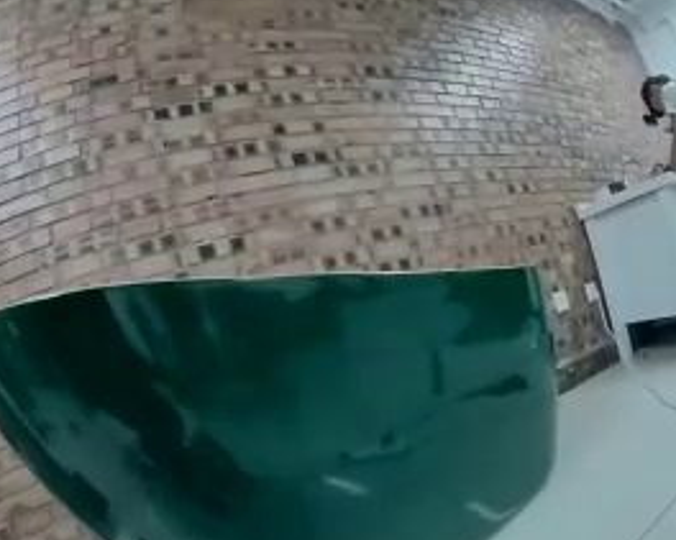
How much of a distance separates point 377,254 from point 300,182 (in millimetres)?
335

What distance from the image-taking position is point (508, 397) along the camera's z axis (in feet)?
2.105

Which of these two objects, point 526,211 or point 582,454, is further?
point 526,211

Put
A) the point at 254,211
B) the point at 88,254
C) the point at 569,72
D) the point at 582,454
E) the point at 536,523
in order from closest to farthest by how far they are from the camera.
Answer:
1. the point at 536,523
2. the point at 582,454
3. the point at 88,254
4. the point at 254,211
5. the point at 569,72

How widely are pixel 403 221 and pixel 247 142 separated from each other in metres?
0.568

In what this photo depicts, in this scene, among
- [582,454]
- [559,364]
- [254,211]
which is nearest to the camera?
[582,454]

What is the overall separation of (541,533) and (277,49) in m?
1.660

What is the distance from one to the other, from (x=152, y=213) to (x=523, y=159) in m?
1.490

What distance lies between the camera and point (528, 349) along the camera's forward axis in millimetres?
699

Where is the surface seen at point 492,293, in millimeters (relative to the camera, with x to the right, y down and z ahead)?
(279, 32, 674)

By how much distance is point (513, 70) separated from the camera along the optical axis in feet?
6.058

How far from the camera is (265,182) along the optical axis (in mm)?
1253

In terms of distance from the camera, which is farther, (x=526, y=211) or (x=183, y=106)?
(x=526, y=211)

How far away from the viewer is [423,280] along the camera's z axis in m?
0.587

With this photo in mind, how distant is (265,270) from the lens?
117.5 centimetres

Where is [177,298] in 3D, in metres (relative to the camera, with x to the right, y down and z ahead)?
(-0.173, 0.024, 0.420)

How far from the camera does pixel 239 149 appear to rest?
49.62 inches

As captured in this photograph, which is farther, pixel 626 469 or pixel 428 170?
pixel 428 170

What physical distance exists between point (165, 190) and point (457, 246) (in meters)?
0.980

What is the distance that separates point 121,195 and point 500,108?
1.550m

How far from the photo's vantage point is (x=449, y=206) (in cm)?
146.0

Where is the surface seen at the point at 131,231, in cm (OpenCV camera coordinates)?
(-57.6, -12.9, 109.2)

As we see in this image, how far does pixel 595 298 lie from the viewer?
1624 millimetres
